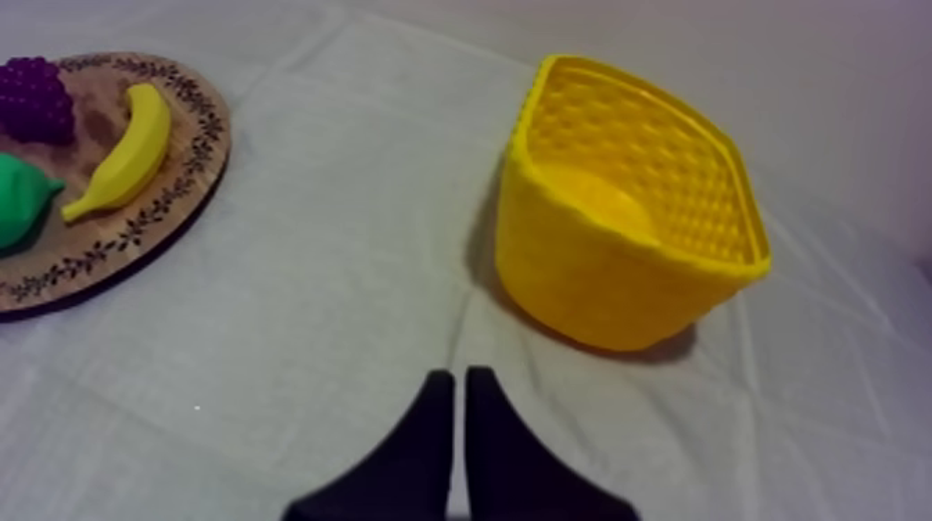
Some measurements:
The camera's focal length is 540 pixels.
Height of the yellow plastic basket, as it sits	10 cm
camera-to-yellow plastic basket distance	46 cm
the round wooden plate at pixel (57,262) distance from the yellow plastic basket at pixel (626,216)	44 cm
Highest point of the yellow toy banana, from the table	3 cm
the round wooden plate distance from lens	25 cm
